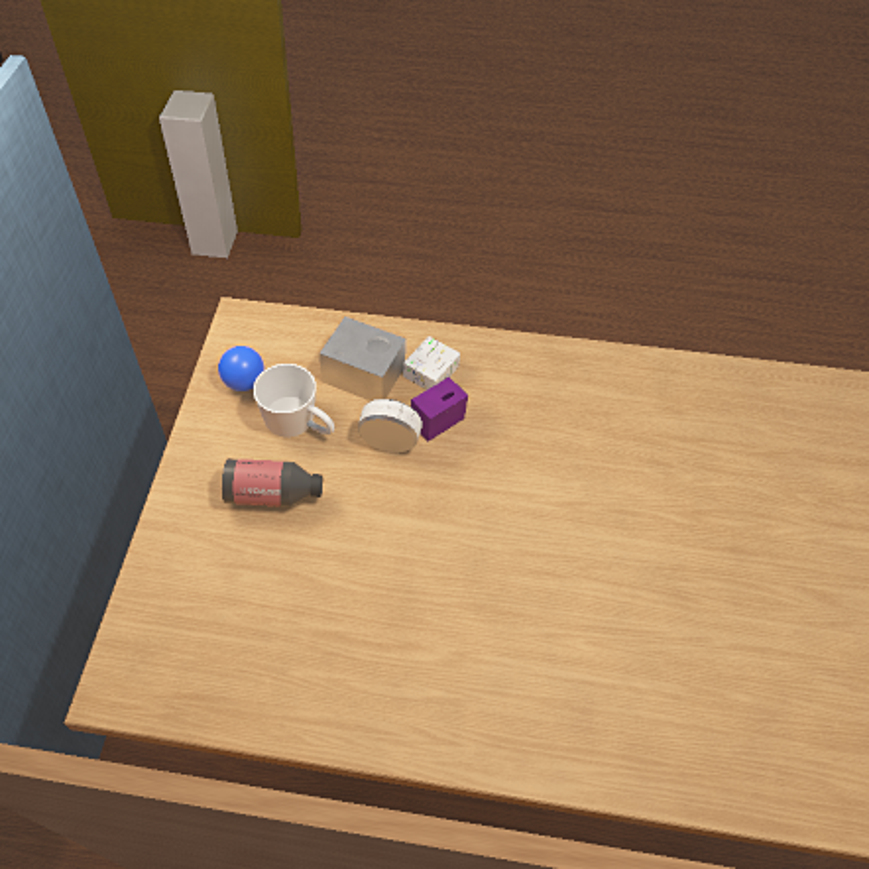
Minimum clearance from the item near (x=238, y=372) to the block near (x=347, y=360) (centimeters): 8.3 cm
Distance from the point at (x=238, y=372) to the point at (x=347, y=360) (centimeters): 15.5 cm
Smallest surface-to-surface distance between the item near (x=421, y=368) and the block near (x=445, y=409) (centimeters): 1.8 cm
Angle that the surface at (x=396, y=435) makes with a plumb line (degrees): 1°
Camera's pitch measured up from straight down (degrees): 35°
